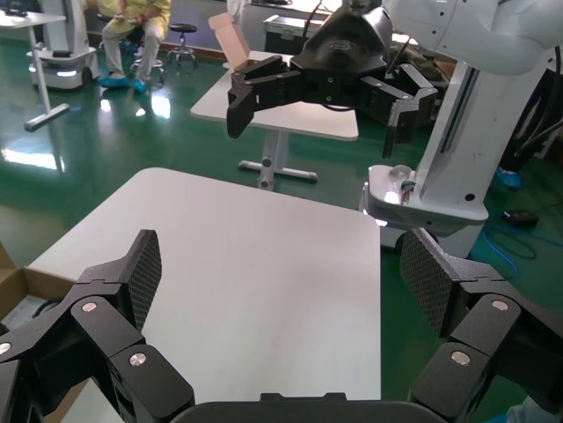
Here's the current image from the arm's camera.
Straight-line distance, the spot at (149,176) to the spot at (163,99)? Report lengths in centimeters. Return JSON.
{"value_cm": 331.3}
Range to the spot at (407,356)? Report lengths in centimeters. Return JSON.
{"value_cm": 165.6}
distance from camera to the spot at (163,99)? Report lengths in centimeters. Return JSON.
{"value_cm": 394.2}
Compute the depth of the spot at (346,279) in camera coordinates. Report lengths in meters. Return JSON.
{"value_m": 0.707}
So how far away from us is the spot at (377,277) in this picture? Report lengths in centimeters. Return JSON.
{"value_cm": 72.7}
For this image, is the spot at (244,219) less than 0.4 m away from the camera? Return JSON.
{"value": false}
